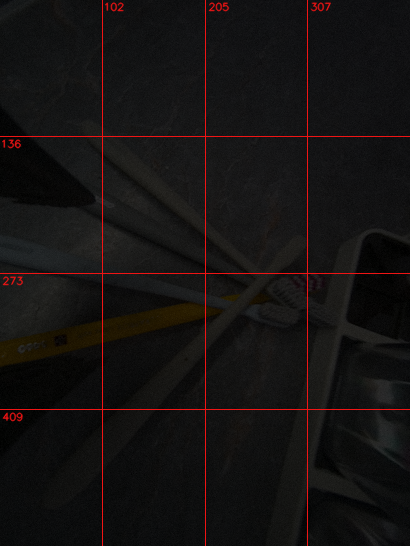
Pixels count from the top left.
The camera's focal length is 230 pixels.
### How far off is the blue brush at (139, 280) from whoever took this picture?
roughly 13.3 centimetres

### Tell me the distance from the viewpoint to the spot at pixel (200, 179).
roughly 16.8 centimetres

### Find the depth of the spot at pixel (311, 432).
roughly 11.7 centimetres

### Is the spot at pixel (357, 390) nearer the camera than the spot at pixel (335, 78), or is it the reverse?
the spot at pixel (357, 390)

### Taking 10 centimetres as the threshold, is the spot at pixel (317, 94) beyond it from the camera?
yes

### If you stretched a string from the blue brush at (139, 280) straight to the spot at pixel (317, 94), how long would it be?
roughly 21.8 centimetres

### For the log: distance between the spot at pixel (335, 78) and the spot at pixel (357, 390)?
roughly 26.0 centimetres

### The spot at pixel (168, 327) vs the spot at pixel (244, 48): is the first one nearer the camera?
yes

